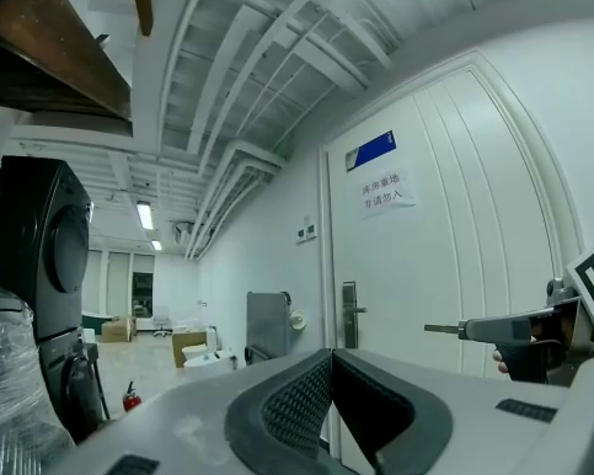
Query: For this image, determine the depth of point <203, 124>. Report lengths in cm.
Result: approx. 129.2cm
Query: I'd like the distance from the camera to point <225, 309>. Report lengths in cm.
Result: approx. 261.9cm
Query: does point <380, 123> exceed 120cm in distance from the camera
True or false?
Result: false
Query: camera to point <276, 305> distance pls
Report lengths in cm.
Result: approx. 107.2cm
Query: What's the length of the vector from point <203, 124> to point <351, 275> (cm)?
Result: approx. 149.8cm
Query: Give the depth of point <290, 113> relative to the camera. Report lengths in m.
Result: approx. 1.497m
